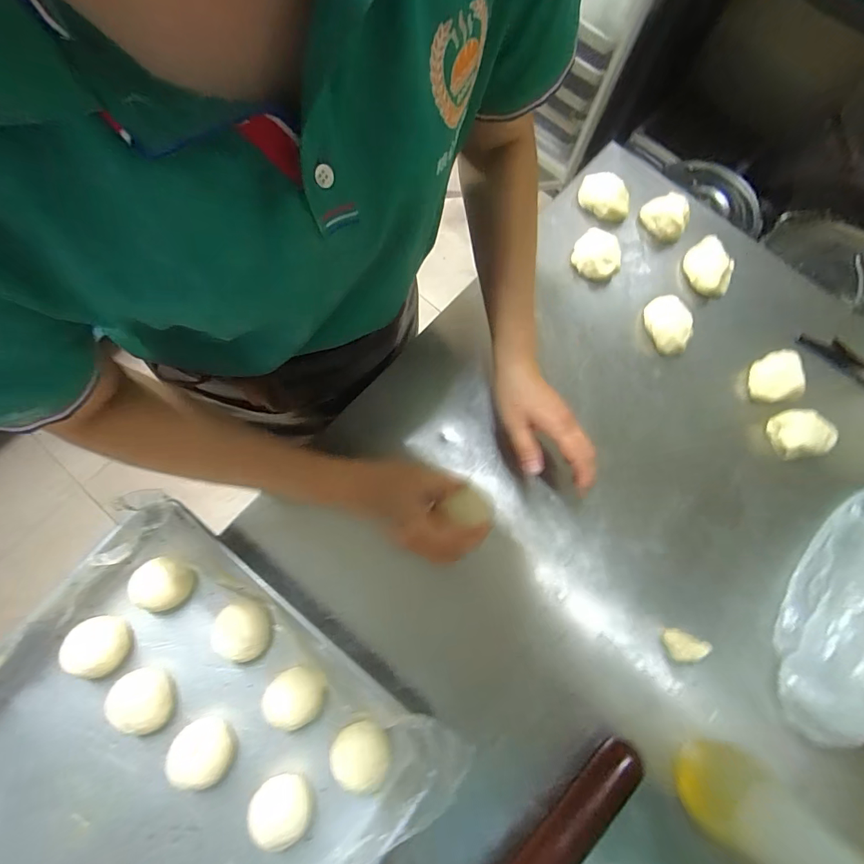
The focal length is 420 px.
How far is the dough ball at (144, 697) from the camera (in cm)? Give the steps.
Opposite edges: (104, 701), (176, 701)
Physical size ≈ 7.2 cm
Apparent size = 176 - 104 = 72 px
Depth = focal length · physical size / apparent size = 420 · 7.2 / 72 = 42.0 cm
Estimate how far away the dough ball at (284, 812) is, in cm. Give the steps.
Opposite edges: (279, 774), (279, 851)
Physical size ≈ 7.5 cm
Apparent size = 851 - 774 = 77 px
Depth = focal length · physical size / apparent size = 420 · 7.5 / 77 = 40.9 cm
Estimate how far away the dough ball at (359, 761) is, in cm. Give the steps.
Opposite edges: (360, 719), (360, 794)
Physical size ≈ 7.3 cm
Apparent size = 794 - 719 = 75 px
Depth = focal length · physical size / apparent size = 420 · 7.3 / 75 = 40.9 cm
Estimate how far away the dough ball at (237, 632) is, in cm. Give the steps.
Opposite edges: (241, 600), (241, 664)
Physical size ≈ 6.8 cm
Apparent size = 664 - 600 = 64 px
Depth = focal length · physical size / apparent size = 420 · 6.8 / 64 = 44.6 cm
